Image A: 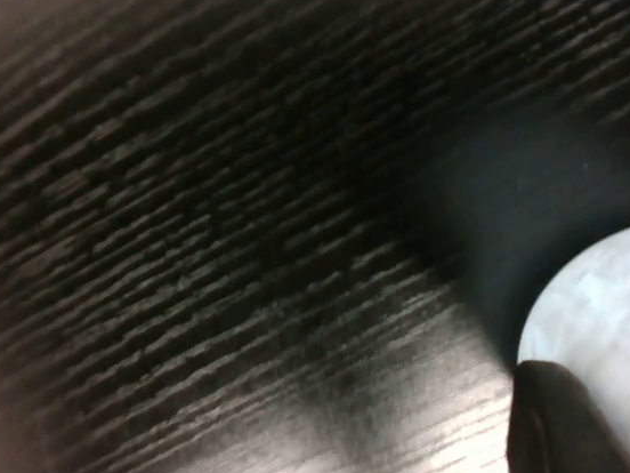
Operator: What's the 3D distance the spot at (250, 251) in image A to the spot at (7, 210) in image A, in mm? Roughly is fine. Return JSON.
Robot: {"estimate_mm": 54}
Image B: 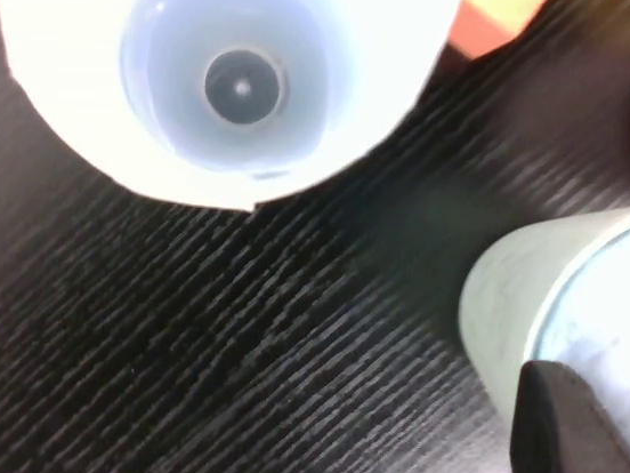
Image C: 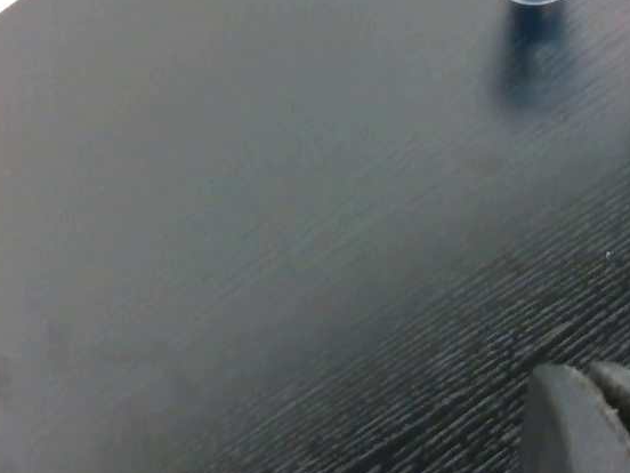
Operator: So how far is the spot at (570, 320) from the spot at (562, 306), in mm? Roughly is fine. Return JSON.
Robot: {"estimate_mm": 7}
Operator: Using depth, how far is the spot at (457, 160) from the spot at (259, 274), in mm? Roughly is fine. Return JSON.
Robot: {"estimate_mm": 126}
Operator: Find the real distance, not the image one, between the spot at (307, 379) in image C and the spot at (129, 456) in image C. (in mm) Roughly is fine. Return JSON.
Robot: {"estimate_mm": 108}
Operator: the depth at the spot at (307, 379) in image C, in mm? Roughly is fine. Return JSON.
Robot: {"estimate_mm": 364}
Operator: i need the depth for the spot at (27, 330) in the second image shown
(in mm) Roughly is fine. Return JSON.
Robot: {"estimate_mm": 231}
